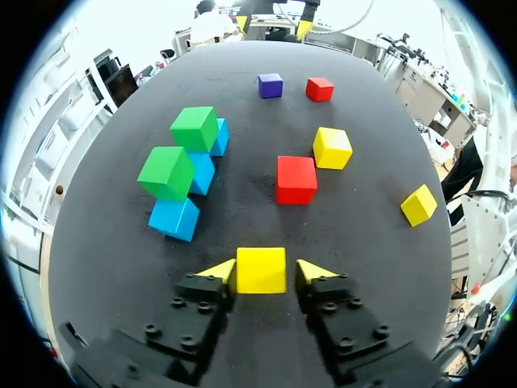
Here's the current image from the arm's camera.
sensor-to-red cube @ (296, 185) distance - 12.9 cm.
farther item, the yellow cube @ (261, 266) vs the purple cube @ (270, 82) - The purple cube.
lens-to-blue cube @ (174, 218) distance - 11.4 cm.
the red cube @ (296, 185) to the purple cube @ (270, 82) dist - 17.2 cm.
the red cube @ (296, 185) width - 3.1 cm.
